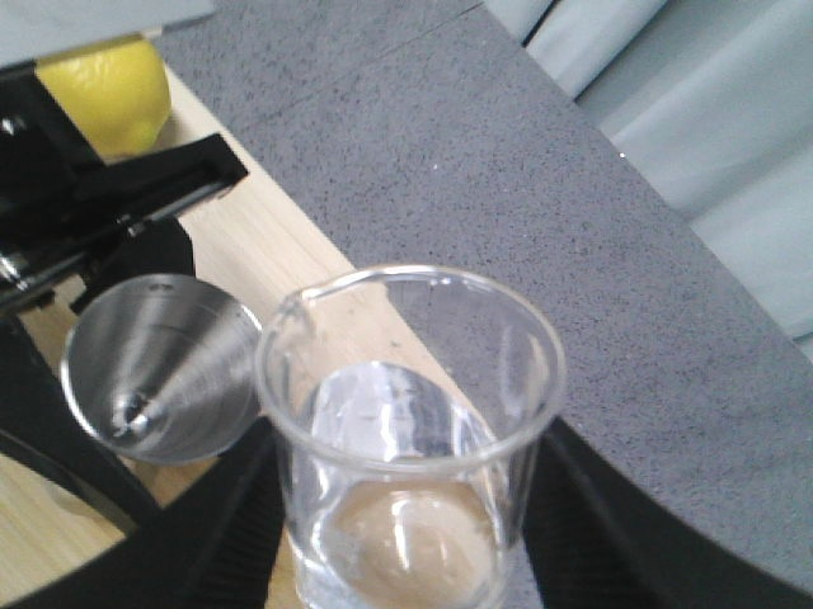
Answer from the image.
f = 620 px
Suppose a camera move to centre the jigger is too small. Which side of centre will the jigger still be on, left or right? left
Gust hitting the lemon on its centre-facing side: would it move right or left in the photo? left
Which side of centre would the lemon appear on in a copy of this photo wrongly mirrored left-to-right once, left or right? right
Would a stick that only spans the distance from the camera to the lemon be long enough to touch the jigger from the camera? yes
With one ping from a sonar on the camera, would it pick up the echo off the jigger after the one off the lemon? no
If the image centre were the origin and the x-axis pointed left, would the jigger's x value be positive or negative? positive
